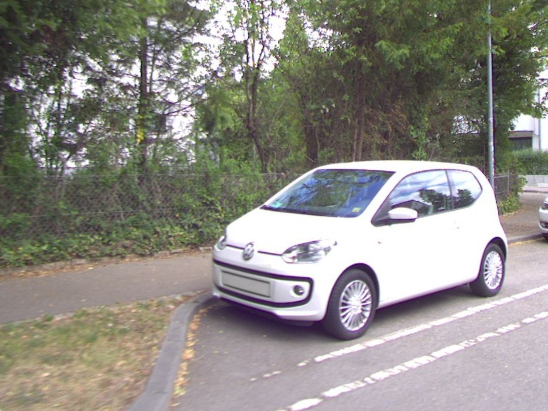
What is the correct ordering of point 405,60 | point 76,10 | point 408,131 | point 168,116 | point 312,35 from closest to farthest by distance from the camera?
point 76,10
point 168,116
point 405,60
point 312,35
point 408,131

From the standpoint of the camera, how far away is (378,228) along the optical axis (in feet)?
17.0

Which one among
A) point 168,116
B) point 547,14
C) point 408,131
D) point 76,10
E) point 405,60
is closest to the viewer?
point 76,10

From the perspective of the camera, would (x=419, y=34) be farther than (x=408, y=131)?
No

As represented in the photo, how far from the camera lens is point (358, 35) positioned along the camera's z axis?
1077 cm

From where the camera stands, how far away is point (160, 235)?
819cm

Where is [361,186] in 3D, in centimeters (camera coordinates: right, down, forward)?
(107, -23, 714)

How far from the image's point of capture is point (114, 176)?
774 centimetres

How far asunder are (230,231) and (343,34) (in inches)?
214

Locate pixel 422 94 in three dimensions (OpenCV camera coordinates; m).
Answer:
(3.12, -2.26, 12.11)

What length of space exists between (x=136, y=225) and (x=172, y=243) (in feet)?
1.96

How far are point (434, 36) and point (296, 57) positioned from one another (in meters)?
2.43

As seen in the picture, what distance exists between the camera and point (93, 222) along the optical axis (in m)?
7.59

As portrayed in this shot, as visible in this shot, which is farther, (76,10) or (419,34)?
(419,34)

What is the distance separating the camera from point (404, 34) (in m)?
9.65

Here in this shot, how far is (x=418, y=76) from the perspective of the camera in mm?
12123

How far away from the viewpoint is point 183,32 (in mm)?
8643

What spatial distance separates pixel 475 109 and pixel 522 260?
914 centimetres

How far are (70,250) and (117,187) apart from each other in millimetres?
1022

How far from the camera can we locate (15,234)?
708 cm

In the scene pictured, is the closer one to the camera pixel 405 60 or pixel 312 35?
pixel 405 60

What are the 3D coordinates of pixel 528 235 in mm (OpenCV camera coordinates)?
(4838, 534, 11241)

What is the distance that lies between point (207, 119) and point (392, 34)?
11.9ft
